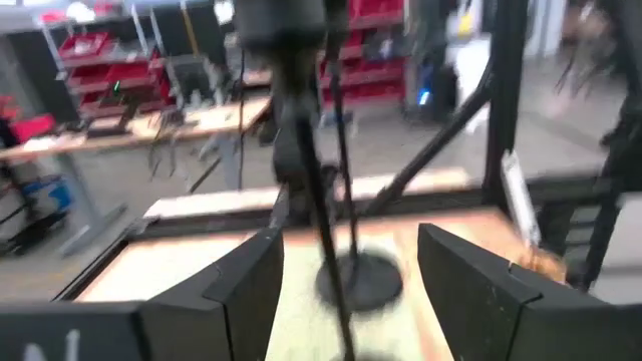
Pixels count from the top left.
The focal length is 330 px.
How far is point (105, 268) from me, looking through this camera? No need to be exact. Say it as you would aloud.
fifty-eight centimetres
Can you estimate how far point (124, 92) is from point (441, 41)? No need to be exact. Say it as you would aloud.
two hundred ninety-seven centimetres
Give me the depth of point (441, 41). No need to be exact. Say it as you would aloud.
three hundred thirty-five centimetres
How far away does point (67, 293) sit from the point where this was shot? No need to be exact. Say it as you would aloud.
fifty-one centimetres
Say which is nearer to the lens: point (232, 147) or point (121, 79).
point (232, 147)
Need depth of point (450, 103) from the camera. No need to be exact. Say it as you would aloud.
three hundred sixty-two centimetres
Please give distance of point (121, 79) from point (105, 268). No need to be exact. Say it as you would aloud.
four hundred forty-seven centimetres
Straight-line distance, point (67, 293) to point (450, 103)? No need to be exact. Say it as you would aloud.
three hundred seventy-six centimetres
